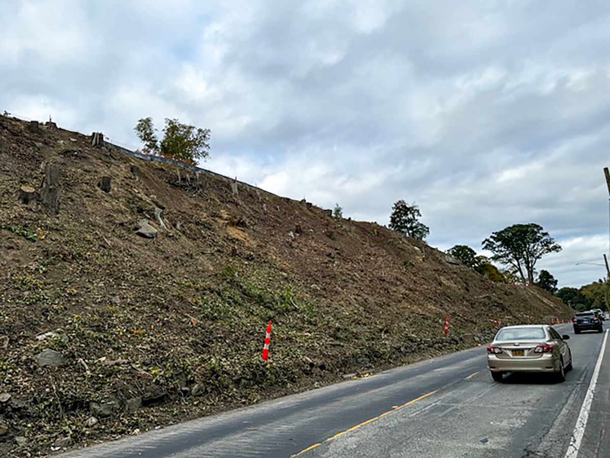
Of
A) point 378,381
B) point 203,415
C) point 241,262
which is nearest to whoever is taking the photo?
point 203,415

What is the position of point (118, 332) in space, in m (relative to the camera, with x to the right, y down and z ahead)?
(-4.18, 2.32, 10.87)

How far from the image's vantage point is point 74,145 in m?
23.1

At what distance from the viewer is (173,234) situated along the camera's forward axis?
19.6 meters

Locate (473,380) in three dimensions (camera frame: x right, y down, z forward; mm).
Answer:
(4437, 3994, 12805)

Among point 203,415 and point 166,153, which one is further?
point 166,153

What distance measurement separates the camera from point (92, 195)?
19.0 metres

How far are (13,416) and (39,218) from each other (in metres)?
9.38

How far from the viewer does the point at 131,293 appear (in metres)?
13.3

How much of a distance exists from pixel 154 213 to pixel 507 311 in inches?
1293

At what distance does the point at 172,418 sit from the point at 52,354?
2.55 metres

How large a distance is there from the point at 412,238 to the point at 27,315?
1602 inches

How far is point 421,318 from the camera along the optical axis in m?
26.2

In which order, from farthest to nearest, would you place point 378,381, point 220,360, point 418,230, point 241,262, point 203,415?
point 418,230 > point 241,262 > point 378,381 > point 220,360 > point 203,415

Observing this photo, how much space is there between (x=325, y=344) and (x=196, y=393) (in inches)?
260

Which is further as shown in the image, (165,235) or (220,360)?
(165,235)

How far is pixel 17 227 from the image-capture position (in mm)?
14172

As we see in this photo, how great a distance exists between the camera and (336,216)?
131 ft

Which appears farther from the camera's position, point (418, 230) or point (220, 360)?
point (418, 230)

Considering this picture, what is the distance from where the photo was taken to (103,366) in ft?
30.6

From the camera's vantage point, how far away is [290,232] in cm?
2888

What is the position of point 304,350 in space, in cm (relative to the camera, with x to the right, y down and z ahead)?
(-1, 368, 1465)

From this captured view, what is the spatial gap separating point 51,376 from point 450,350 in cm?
1831
